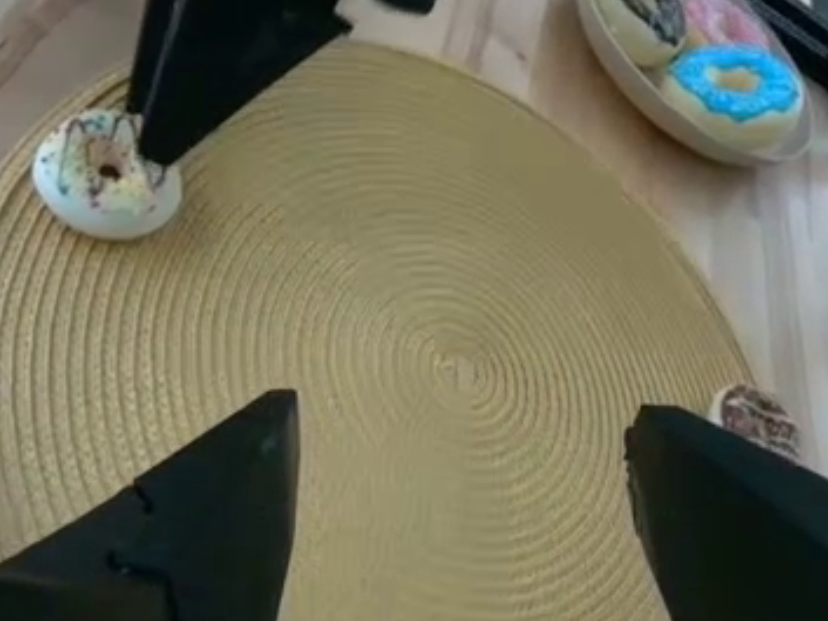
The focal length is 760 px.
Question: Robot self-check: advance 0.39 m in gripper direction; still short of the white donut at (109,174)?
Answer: no

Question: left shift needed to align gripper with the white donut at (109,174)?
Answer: yes

